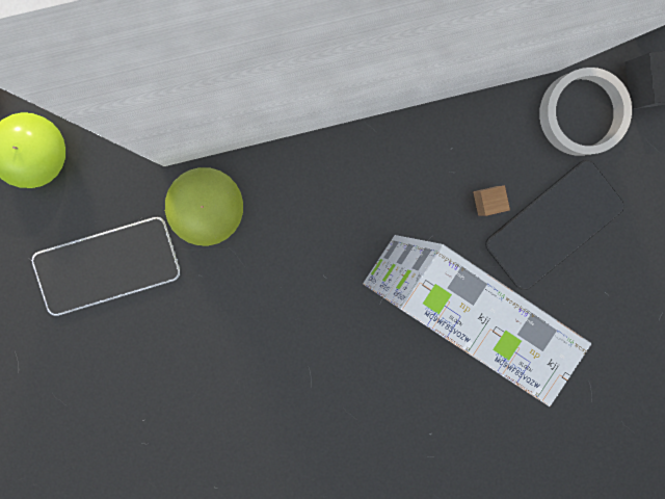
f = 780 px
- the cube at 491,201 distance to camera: 85.7 centimetres
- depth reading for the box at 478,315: 66.9 centimetres
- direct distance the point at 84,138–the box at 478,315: 45.7 centimetres
